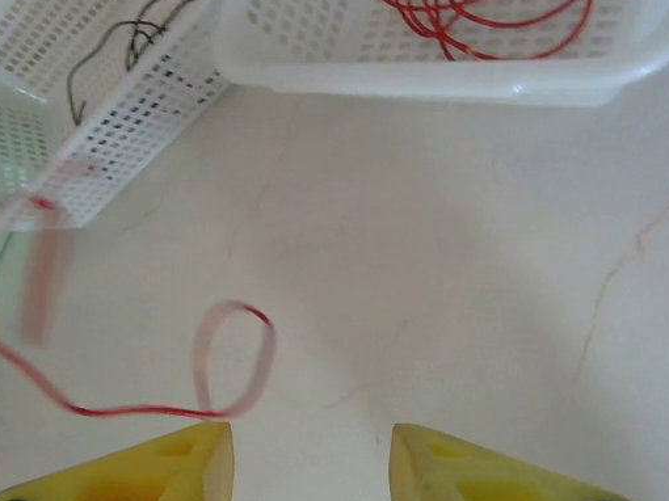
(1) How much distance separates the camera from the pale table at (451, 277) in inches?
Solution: 13.0 in
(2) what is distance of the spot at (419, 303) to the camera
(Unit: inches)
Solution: 13.2 in
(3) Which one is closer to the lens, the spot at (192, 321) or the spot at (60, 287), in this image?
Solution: the spot at (192, 321)
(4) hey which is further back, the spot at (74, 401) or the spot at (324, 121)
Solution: the spot at (74, 401)
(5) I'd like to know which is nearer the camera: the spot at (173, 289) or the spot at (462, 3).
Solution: the spot at (462, 3)
